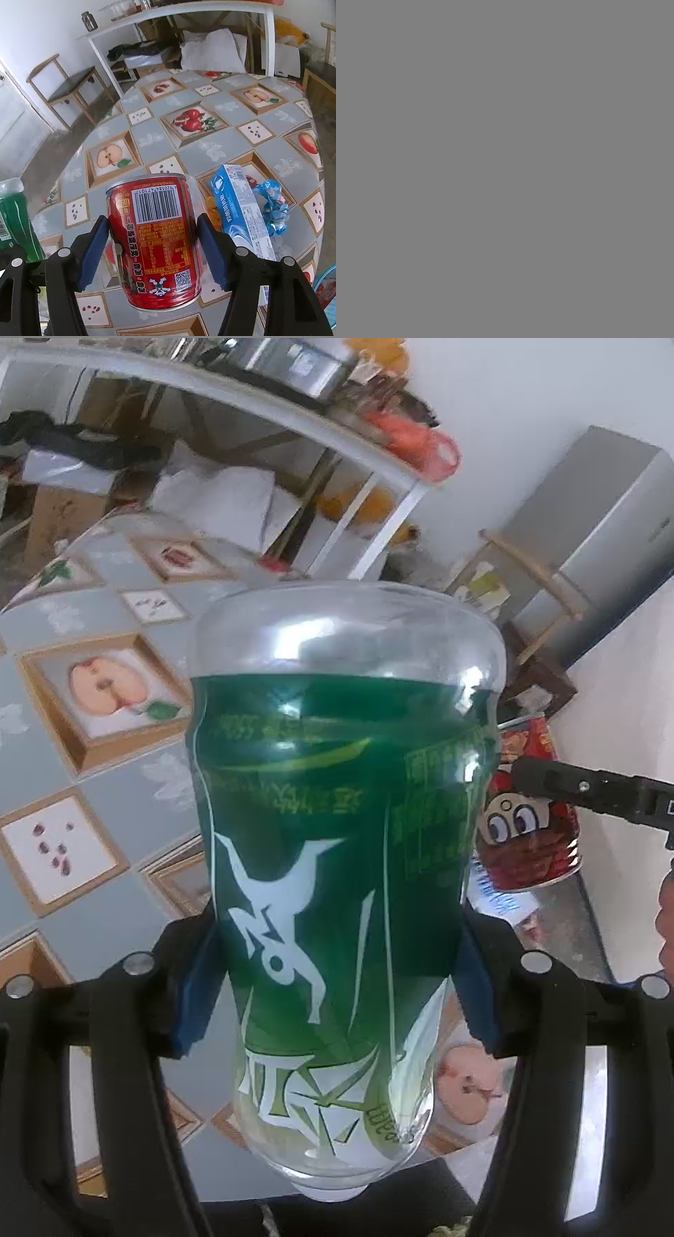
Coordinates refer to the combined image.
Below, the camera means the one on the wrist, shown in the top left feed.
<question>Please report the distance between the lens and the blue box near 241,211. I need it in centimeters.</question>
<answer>approx. 19.8 cm</answer>
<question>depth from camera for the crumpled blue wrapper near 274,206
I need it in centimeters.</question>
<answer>approx. 20.4 cm</answer>
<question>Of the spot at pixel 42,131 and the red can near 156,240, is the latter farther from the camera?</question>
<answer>nope</answer>
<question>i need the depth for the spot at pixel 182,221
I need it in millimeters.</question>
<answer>approx. 102 mm</answer>
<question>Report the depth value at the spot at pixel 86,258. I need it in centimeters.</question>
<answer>approx. 6.8 cm</answer>
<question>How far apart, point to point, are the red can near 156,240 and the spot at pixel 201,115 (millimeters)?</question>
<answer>approx. 362 mm</answer>
